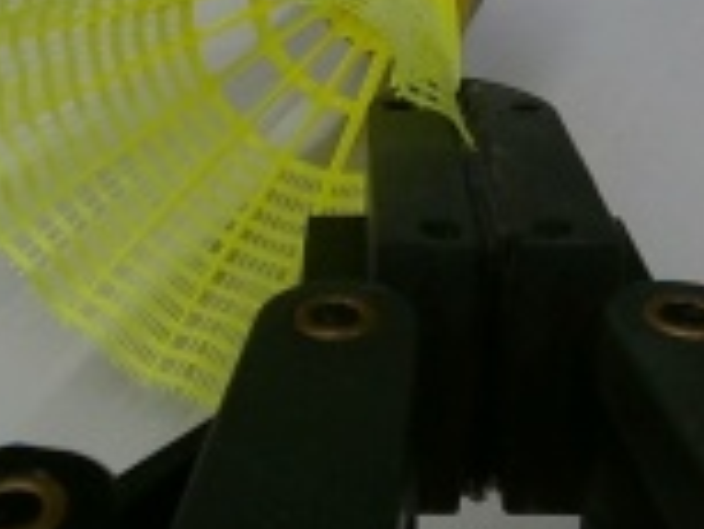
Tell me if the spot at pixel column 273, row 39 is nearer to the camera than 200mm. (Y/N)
Y
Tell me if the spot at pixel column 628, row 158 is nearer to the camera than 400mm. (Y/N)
Y
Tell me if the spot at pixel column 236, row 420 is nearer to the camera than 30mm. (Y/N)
N
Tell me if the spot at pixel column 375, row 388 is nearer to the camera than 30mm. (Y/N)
N
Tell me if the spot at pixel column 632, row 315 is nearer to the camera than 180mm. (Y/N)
Y
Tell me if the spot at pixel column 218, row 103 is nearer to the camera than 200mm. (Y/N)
Y
